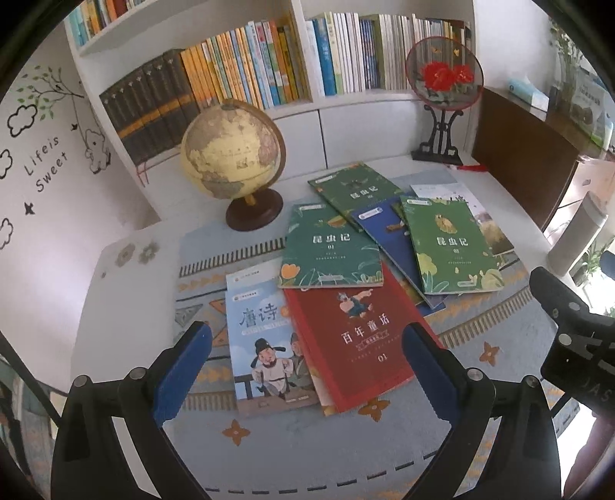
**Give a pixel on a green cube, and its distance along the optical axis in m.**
Not found

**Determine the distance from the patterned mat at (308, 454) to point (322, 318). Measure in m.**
0.203

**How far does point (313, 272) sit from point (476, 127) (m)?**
0.778

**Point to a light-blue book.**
(265, 346)

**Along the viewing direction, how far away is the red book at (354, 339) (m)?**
0.315

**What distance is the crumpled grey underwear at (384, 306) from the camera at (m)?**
Not in view

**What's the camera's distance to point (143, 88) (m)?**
0.402

